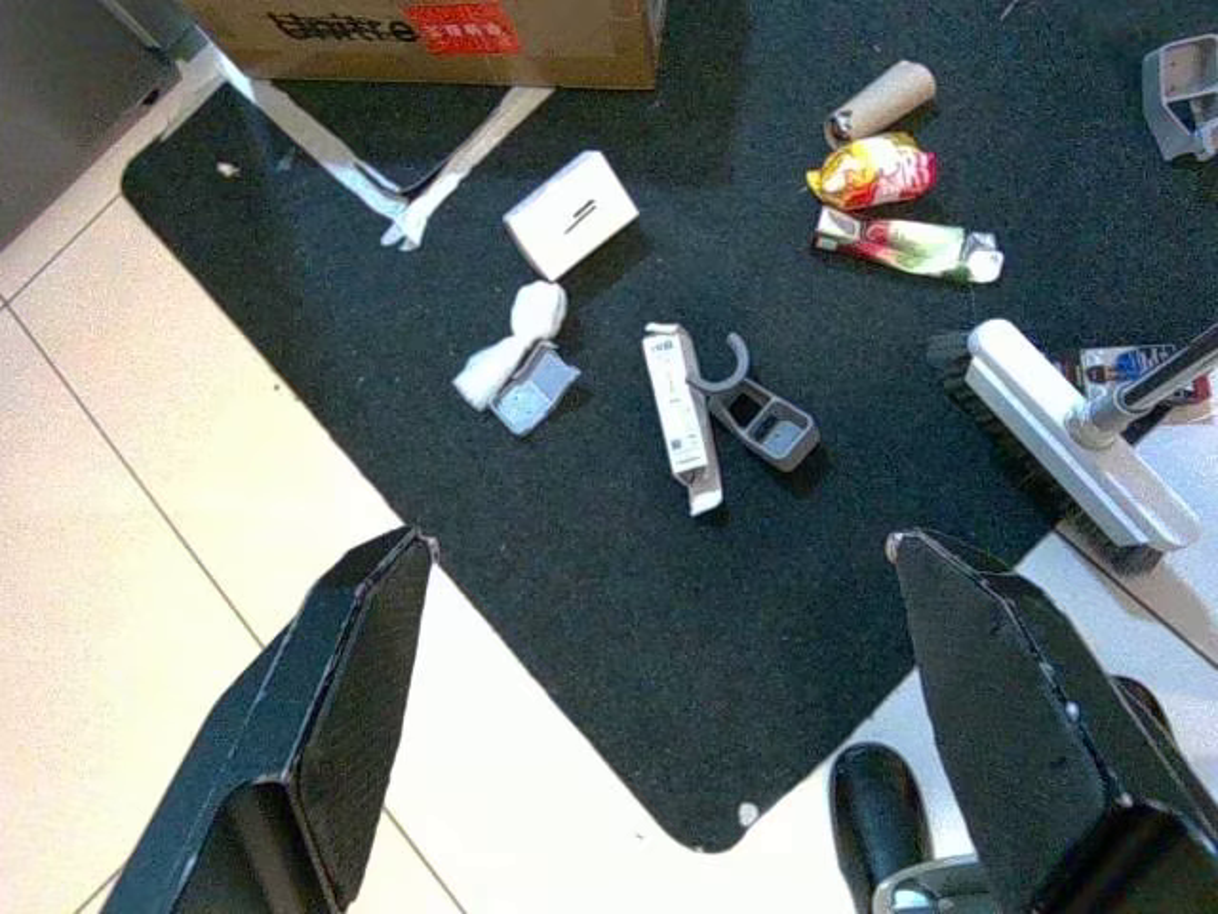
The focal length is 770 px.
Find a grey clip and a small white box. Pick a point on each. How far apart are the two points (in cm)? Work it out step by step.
Grey clip: at (775, 429), depth: about 65.0 cm
Small white box: at (581, 208), depth: about 68.2 cm
Gap across the image: about 25.8 cm
Depth gap = 68.2 - 65.0 = 3.2 cm
Total distance = sqrt(gap across the image^2 + depth gap^2) = sqrt(25.8^2 + 3.2^2) = 26.0 cm
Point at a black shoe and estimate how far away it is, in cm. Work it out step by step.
Position in the image: (882, 836)
Edges: (833, 835), (923, 817)
Size in pixels = sqrt((923 - 833)^2 + (835 - 817)^2) = 92 px
True size: about 7.0 cm
Depth = focal length * true size / size in pixels = 770 * 7.0 / 92 = 58.6 cm
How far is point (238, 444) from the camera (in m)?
0.776
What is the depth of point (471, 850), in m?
0.665
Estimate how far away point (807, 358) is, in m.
0.675
